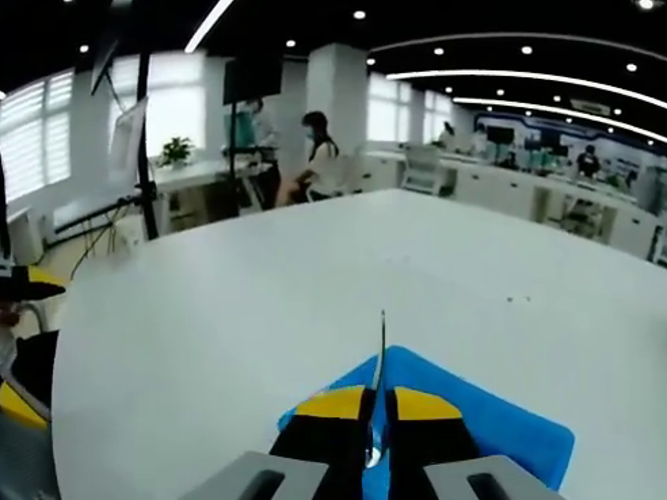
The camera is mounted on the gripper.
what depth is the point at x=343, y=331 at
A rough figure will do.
Around 33cm.
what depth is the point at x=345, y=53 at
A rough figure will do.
Around 356cm.
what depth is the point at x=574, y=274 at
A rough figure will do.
Around 42cm.
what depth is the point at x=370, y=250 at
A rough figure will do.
Around 55cm.
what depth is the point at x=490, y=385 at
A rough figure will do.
Around 23cm.
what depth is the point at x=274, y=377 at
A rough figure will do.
Around 26cm.
